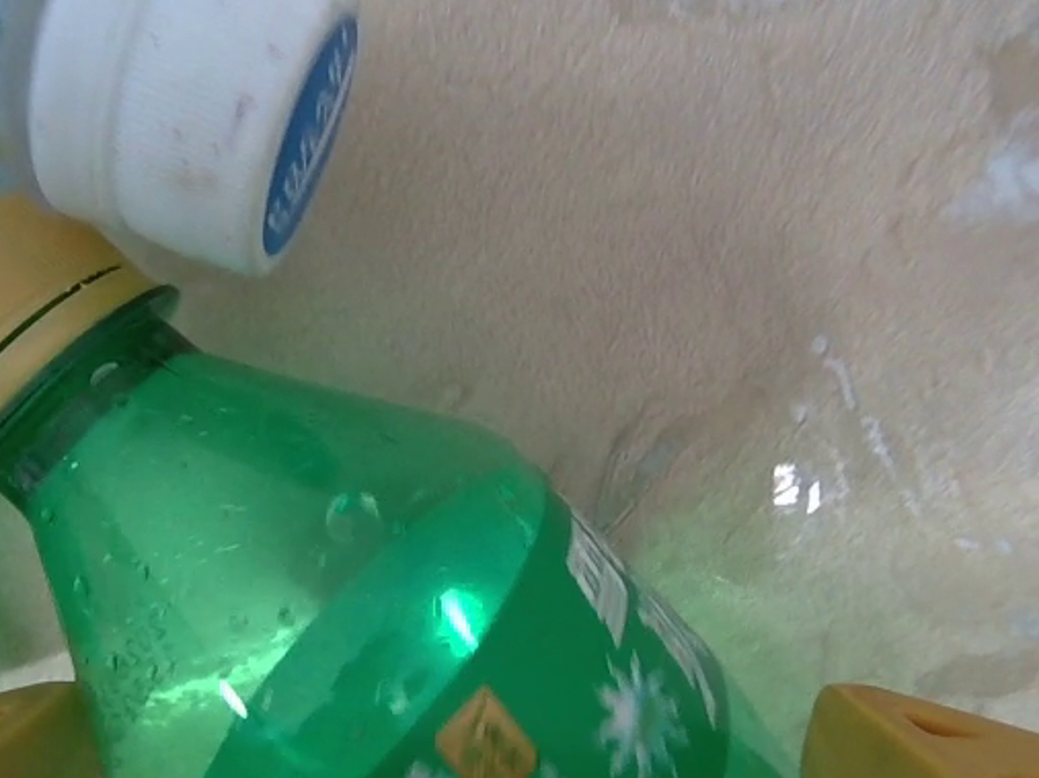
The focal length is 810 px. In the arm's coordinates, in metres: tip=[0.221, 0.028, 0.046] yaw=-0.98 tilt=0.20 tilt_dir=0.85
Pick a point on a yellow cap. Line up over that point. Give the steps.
Yellow cap: pixel (9, 282)
Where the gripper would land: (450, 721)
Gap right in the image: about -0.041 m
Gap up in the image: about 0.052 m
Image right, in the arm's axes = (cos(yaw), sin(yaw)) = (cos(-0.98), sin(-0.98)) = (0.557, -0.830)
Image up, in the arm's axes = (-sin(yaw), cos(yaw)) = (0.830, 0.557)
Move = gap right * image right + gap up * image up = -0.041 * (0.557, -0.830) + 0.052 * (0.830, 0.557) = (0.020, 0.063) m
Goal = tip + move = (0.221, 0.028) + (0.020, 0.063) = (0.241, 0.091) m
Distance to move = sqrt(0.020^2 + 0.063^2) = 0.066 m
Lined up before moving (within 0.02 m)? 0.066 >= 0.02, so no
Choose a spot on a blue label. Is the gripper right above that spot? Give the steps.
Blue label: pixel (311, 136)
Where the gripper would land: (450, 721)
Gap right in the image: about -0.013 m
Gap up in the image: about 0.064 m
Image right, in the arm's axes = (cos(yaw), sin(yaw)) = (cos(-0.98), sin(-0.98)) = (0.557, -0.830)
Image up, in the arm's axes = (-sin(yaw), cos(yaw)) = (0.830, 0.557)
Move = gap right * image right + gap up * image up = -0.013 * (0.557, -0.830) + 0.064 * (0.830, 0.557) = (0.046, 0.046) m
Goal = tip + move = (0.221, 0.028) + (0.046, 0.046) = (0.267, 0.074) m
Distance to move = sqrt(0.046^2 + 0.046^2) = 0.065 m
Lined up (within 0.02 m)? 0.065 >= 0.02, so no
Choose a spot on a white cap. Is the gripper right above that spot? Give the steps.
White cap: pixel (191, 70)
Where the gripper would land: (450, 721)
Gap right in the image: about -0.020 m
Gap up in the image: about 0.069 m
Image right, in the arm's axes = (cos(yaw), sin(yaw)) = (cos(-0.98), sin(-0.98)) = (0.557, -0.830)
Image up, in the arm's axes = (-sin(yaw), cos(yaw)) = (0.830, 0.557)
Move = gap right * image right + gap up * image up = -0.020 * (0.557, -0.830) + 0.069 * (0.830, 0.557) = (0.046, 0.055) m
Goal = tip + move = (0.221, 0.028) + (0.046, 0.055) = (0.267, 0.083) m
Distance to move = sqrt(0.046^2 + 0.055^2) = 0.072 m
Lined up (within 0.02 m)? 0.072 >= 0.02, so no
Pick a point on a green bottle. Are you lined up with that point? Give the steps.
Green bottle: pixel (389, 696)
Where the gripper would land: (450, 721)
Gap right in the image: about -0.004 m
Gap up in the image: about 0.019 m
Image right, in the arm's axes = (cos(yaw), sin(yaw)) = (cos(-0.98), sin(-0.98)) = (0.557, -0.830)
Image up, in the arm's axes = (-sin(yaw), cos(yaw)) = (0.830, 0.557)
Move = gap right * image right + gap up * image up = -0.004 * (0.557, -0.830) + 0.019 * (0.830, 0.557) = (0.014, 0.014) m
Goal = tip + move = (0.221, 0.028) + (0.014, 0.014) = (0.235, 0.042) m
Distance to move = sqrt(0.014^2 + 0.014^2) = 0.01980 m
Lined up (within 0.02 m)? 0.01980 < 0.02, so yes
